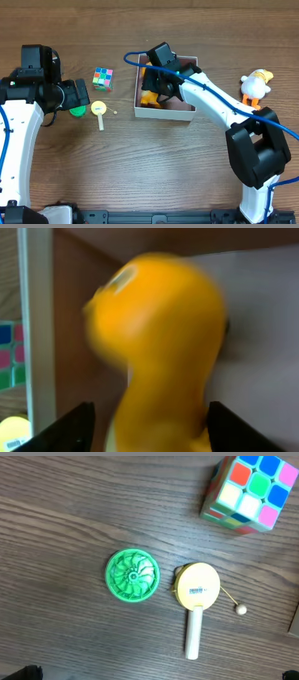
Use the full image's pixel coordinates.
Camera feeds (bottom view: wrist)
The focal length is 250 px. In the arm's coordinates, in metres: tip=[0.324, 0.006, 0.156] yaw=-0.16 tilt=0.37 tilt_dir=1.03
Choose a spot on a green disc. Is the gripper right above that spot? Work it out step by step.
Green disc: at (132, 575)
Going straight down, the gripper lands at: (139, 606)
Offset right in the picture ≈ -0.008 m
Offset up in the picture ≈ 0.034 m
Picture right, in the arm's axes = (cos(yaw), sin(yaw)) = (cos(-0.16), sin(-0.16)) = (0.987, -0.159)
Picture up, in the arm's axes = (-sin(yaw), cos(yaw)) = (0.159, 0.987)
Move = offset right · picture right + offset up · picture up = -0.008 · (0.987, -0.159) + 0.034 · (0.159, 0.987) = (-0.002, 0.035) m
Goal = tip + move = (0.324, 0.006) + (-0.002, 0.035) = (0.322, 0.041) m
Distance to move = √((-0.002)² + 0.035²) = 0.035 m
Lined up (within 0.02 m)? 0.035 ≥ 0.02, so no
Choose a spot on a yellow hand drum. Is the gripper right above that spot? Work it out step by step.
Yellow hand drum: at (195, 587)
Going straight down, the gripper lands at: (139, 606)
Offset right in the picture ≈ 0.055 m
Offset up in the picture ≈ 0.021 m
Picture right, in the arm's axes = (cos(yaw), sin(yaw)) = (cos(-0.16), sin(-0.16)) = (0.987, -0.159)
Picture up, in the arm's axes = (-sin(yaw), cos(yaw)) = (0.159, 0.987)
Move = offset right · picture right + offset up · picture up = 0.055 · (0.987, -0.159) + 0.021 · (0.159, 0.987) = (0.058, 0.012) m
Goal = tip + move = (0.324, 0.006) + (0.058, 0.012) = (0.382, 0.018) m
Distance to move = √(0.058² + 0.012²) = 0.059 m
Lined up (within 0.02 m)? 0.059 ≥ 0.02, so no
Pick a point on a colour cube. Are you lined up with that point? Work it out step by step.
Colour cube: at (248, 490)
Going straight down, the gripper lands at: (139, 606)
Offset right in the picture ≈ 0.087 m
Offset up in the picture ≈ 0.106 m
Picture right, in the arm's axes = (cos(yaw), sin(yaw)) = (cos(-0.16), sin(-0.16)) = (0.987, -0.159)
Picture up, in the arm's axes = (-sin(yaw), cos(yaw)) = (0.159, 0.987)
Move = offset right · picture right + offset up · picture up = 0.087 · (0.987, -0.159) + 0.106 · (0.159, 0.987) = (0.103, 0.091) m
Goal = tip + move = (0.324, 0.006) + (0.103, 0.091) = (0.427, 0.097) m
Distance to move = √(0.103² + 0.091²) = 0.137 m
Lined up (within 0.02 m)? 0.137 ≥ 0.02, so no
